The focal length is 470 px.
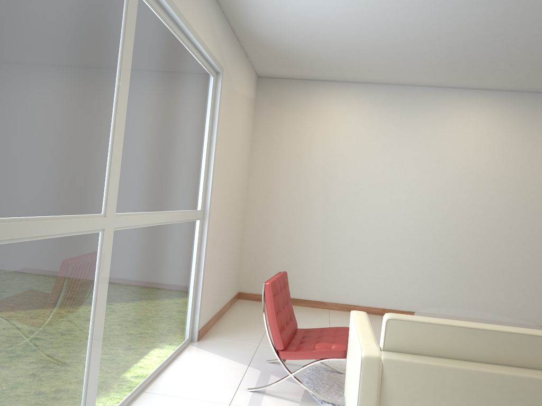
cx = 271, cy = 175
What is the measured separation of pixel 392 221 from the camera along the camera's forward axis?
21.1 feet

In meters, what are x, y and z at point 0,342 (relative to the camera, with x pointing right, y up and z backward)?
(-1.04, -0.65, -1.81)

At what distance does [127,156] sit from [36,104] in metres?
0.91

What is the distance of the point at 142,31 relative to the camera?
2.87m

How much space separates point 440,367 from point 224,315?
3.79 metres

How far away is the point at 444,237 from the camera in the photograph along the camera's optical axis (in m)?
6.34

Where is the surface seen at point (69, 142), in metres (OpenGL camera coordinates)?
(-0.93, 0.15, -2.17)

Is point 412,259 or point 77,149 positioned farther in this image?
point 412,259

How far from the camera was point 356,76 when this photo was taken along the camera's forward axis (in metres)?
6.32

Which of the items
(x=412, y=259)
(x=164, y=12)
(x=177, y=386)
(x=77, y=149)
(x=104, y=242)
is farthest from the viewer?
(x=412, y=259)

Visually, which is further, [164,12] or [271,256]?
[271,256]

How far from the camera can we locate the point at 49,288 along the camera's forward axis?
211 centimetres

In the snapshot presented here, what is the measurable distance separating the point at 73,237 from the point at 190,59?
2022 millimetres

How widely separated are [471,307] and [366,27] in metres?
4.02

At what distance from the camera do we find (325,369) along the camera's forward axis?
4046 mm

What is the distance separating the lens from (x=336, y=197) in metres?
6.55

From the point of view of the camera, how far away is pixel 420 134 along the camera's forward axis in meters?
6.46

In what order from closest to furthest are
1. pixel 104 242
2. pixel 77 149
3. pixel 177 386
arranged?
pixel 77 149 < pixel 104 242 < pixel 177 386

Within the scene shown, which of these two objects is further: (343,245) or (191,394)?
(343,245)

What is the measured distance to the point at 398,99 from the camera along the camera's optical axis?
6.53 m

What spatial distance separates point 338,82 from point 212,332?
378 cm

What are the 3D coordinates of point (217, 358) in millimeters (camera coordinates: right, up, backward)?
(-474, -1615, -4135)

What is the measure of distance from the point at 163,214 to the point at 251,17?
223cm
